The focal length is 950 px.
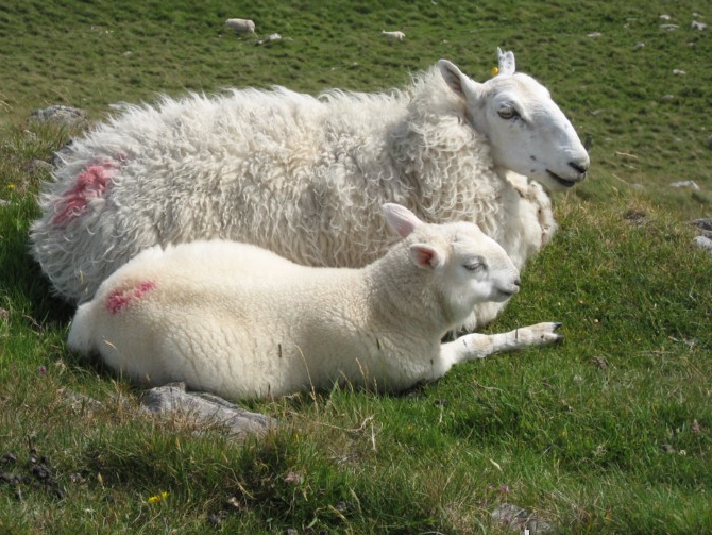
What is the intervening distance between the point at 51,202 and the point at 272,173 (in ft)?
5.51

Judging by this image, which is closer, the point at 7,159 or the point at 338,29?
the point at 7,159

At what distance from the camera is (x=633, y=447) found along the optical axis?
4854mm

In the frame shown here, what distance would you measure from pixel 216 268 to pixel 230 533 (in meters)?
2.07

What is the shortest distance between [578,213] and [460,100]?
157cm

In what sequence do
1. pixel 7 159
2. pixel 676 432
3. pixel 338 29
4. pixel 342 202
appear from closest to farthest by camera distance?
pixel 676 432 → pixel 342 202 → pixel 7 159 → pixel 338 29

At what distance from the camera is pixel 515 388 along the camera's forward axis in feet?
17.4

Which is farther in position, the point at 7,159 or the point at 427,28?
the point at 427,28

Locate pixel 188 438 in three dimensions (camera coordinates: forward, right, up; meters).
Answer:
(4.26, -0.75, -0.76)

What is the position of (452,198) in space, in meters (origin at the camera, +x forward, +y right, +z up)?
(6.60, 0.66, 0.48)

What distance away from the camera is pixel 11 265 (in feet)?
21.4

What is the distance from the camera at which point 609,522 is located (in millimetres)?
3833

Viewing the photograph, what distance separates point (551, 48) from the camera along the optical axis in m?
29.9

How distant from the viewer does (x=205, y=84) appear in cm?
2403

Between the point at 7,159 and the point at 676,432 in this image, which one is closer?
the point at 676,432

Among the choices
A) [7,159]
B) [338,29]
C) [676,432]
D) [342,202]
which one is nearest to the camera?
[676,432]

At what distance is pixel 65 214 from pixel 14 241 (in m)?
0.42

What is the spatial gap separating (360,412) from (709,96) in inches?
1030

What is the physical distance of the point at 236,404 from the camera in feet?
16.9

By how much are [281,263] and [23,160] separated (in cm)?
359

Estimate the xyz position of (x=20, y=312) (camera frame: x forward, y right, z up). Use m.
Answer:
(5.99, -2.13, -0.28)

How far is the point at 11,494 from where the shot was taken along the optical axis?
399 cm

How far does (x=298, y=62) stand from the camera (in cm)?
2628
